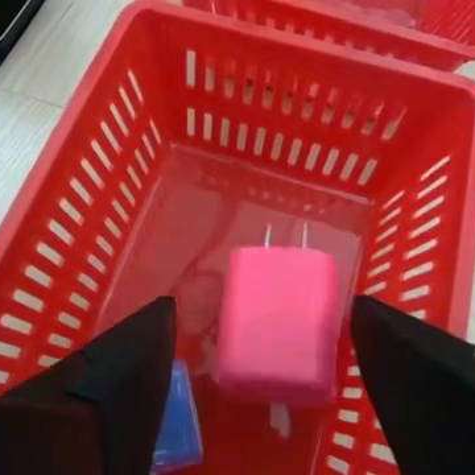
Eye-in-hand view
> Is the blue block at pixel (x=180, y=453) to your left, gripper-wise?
yep
